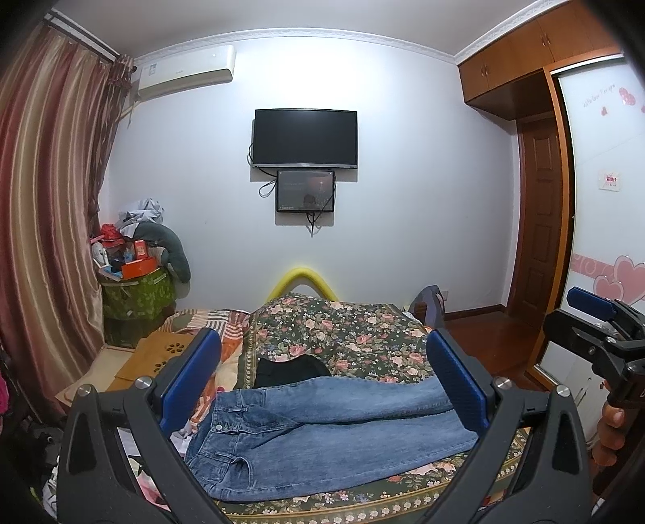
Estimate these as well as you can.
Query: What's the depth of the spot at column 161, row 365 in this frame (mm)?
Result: 697mm.
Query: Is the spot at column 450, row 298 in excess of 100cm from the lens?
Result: Yes.
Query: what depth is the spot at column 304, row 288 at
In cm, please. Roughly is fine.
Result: 187cm.
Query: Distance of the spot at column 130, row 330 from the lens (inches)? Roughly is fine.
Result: 54in.
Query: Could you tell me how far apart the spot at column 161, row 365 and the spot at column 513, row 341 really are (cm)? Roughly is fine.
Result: 246cm.
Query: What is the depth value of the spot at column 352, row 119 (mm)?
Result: 1575mm.
